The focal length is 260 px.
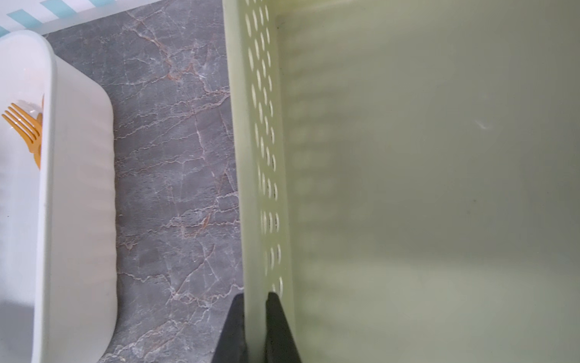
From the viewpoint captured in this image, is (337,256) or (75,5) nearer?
(337,256)

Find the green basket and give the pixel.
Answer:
(253, 145)

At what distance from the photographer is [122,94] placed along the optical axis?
0.700 feet

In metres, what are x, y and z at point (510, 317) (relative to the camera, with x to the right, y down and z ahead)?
(0.104, 0.060, 0.143)

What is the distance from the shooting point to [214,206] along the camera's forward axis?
0.184 meters

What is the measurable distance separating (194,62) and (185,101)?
3.2cm

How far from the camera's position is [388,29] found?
0.526ft

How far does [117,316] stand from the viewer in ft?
0.617

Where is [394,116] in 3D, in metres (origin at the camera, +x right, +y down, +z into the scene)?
(0.059, -0.036, 0.158)

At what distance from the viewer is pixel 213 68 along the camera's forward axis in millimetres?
198

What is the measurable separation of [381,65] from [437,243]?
0.326 feet

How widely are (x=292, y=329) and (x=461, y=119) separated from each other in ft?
0.471

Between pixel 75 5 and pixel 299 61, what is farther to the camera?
pixel 75 5

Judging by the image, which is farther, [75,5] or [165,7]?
[75,5]

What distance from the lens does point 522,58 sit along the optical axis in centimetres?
15.0

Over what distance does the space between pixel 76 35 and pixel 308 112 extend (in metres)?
0.266

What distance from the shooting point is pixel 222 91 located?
0.636 feet

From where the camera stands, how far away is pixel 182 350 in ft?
0.575
